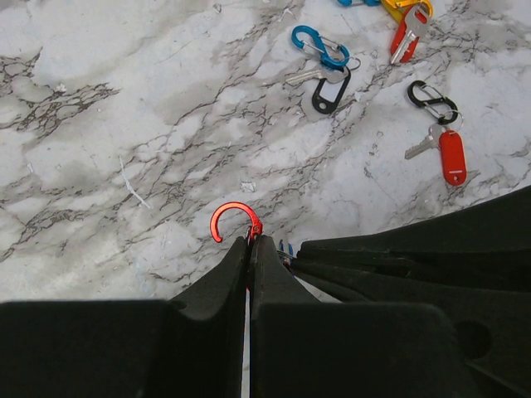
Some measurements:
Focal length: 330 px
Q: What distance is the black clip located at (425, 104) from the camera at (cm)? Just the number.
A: 27.7
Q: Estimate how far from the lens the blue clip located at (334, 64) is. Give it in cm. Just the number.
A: 26.1
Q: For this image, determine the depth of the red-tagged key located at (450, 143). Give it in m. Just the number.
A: 0.282
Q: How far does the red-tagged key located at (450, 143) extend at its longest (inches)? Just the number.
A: 1.9
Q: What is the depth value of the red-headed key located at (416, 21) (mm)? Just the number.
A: 279
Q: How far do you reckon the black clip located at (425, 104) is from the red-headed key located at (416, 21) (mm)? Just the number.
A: 73
